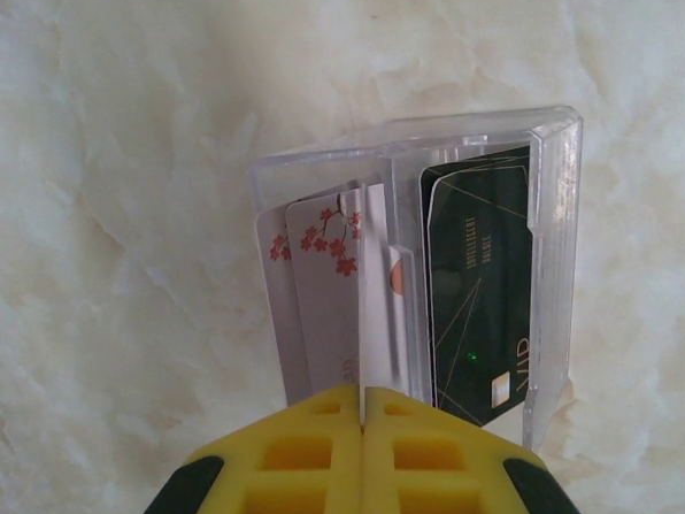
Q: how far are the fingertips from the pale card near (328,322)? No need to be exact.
Approx. 3 centimetres
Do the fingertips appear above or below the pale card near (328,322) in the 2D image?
Below
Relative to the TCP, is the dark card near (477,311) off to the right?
Yes
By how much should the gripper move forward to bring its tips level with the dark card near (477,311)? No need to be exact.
Approx. 4 centimetres
